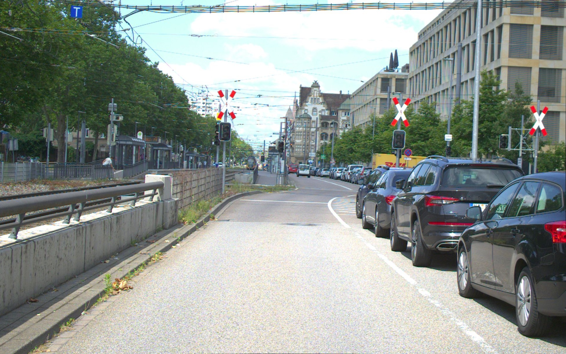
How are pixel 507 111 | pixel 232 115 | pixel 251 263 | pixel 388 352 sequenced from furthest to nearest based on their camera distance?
1. pixel 507 111
2. pixel 232 115
3. pixel 251 263
4. pixel 388 352

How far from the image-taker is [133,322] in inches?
361

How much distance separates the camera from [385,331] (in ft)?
30.1

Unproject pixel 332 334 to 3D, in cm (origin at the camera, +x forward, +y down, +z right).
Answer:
(878, 139, 44)

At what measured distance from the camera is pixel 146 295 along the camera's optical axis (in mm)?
11112

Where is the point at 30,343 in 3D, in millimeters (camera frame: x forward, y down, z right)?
(7626, 1275, -1893)

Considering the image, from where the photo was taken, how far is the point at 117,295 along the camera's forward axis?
11.1 m

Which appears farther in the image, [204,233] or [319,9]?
[319,9]

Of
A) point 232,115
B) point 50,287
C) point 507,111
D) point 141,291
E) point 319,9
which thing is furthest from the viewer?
point 507,111

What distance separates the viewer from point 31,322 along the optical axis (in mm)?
8480

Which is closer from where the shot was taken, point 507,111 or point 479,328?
point 479,328

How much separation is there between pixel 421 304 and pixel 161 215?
340 inches

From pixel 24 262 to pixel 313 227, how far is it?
15262 millimetres

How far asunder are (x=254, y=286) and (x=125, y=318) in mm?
2921

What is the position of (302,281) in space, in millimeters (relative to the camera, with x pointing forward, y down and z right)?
(12692, 1347, 270)

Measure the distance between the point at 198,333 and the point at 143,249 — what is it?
22.9 feet

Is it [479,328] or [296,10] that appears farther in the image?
[296,10]

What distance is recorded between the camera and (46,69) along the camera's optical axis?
2737 inches

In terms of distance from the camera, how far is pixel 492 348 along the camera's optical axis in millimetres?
8442

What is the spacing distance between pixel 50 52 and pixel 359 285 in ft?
185

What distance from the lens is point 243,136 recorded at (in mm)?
43821

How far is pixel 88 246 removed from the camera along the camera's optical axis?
12.0 metres

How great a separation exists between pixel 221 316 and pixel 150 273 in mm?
3576
